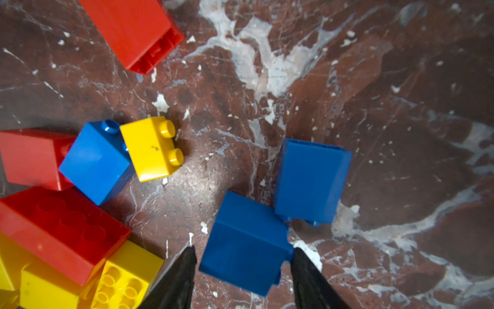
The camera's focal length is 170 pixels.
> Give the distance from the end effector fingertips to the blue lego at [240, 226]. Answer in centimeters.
2.0 centimeters
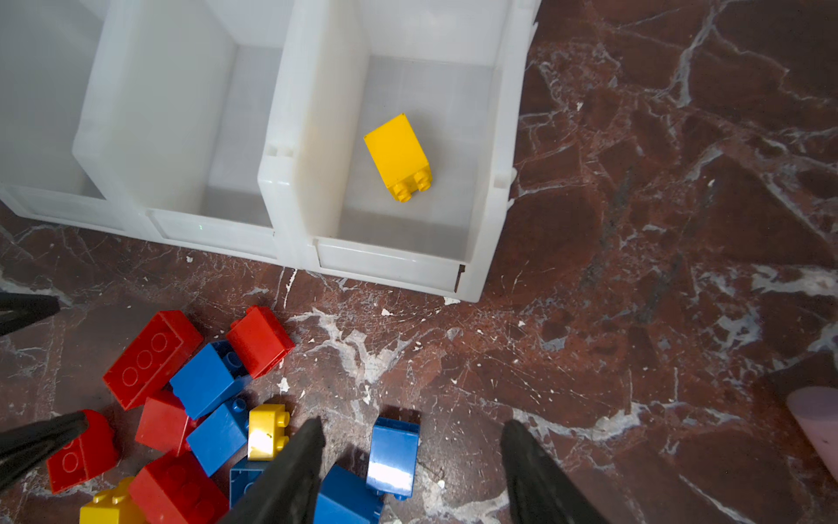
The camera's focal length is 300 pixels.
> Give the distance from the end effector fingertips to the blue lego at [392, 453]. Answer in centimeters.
12.5 centimeters
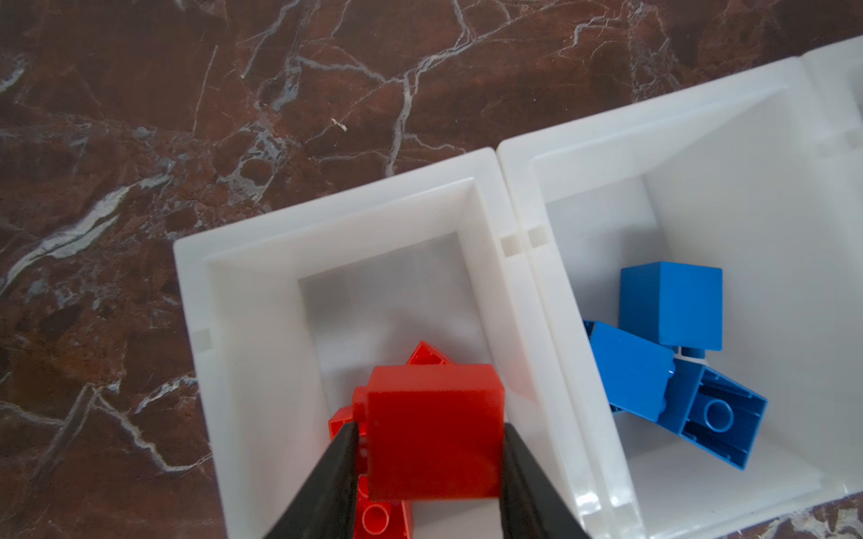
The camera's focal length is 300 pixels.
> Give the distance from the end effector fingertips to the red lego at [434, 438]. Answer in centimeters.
1.3 centimeters
